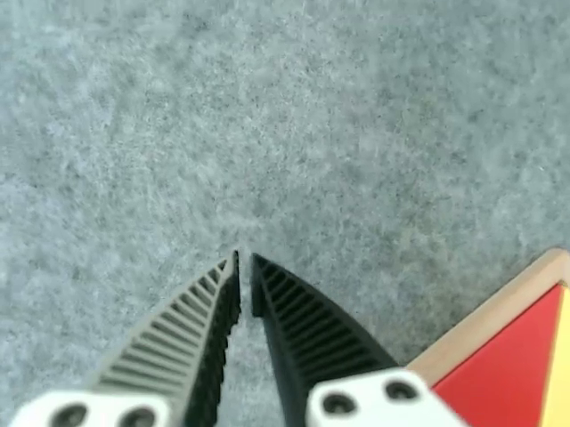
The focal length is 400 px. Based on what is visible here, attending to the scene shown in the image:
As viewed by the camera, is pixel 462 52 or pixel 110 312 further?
pixel 462 52

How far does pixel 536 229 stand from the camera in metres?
0.193

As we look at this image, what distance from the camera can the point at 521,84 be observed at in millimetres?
192

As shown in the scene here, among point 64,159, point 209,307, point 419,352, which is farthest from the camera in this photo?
point 419,352

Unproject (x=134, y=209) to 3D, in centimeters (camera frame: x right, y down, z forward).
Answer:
(-6.2, -0.2, 16.6)

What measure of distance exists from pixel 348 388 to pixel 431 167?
13.5 centimetres

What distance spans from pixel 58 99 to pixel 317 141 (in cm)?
10.7

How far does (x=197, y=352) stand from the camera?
3.45 inches

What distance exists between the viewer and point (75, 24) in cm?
16.2

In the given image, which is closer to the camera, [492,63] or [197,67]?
[197,67]

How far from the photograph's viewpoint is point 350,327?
3.79 inches

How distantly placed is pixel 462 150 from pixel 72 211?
0.172 metres

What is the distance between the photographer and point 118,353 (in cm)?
8.7

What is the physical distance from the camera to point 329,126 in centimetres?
17.8

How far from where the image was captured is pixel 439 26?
0.186 meters

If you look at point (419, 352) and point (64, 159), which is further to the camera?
point (419, 352)

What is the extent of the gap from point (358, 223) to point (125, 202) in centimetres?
10.0

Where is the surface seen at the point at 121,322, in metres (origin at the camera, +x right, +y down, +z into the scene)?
(-0.067, 0.044, 0.165)

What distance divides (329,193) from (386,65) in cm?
6.4

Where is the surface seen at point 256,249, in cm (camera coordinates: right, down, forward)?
(-1.2, 1.5, 17.3)

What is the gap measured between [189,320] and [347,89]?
4.98 inches

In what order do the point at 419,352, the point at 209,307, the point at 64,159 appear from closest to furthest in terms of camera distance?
the point at 209,307, the point at 64,159, the point at 419,352

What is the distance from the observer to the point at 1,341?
6.23 inches
